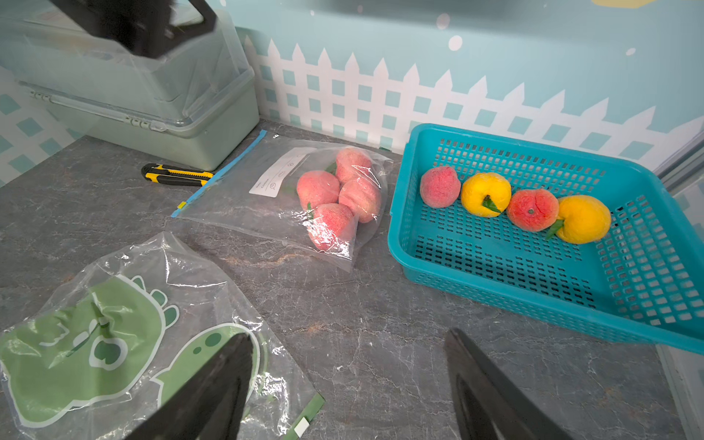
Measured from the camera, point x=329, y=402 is 28.6 centimetres away.
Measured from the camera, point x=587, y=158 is 38.8 centimetres away.
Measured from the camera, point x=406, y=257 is 28.1 centimetres away.
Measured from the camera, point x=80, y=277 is 34.5 centimetres away.
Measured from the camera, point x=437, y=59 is 44.0 centimetres away.
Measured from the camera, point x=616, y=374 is 30.7 centimetres away.
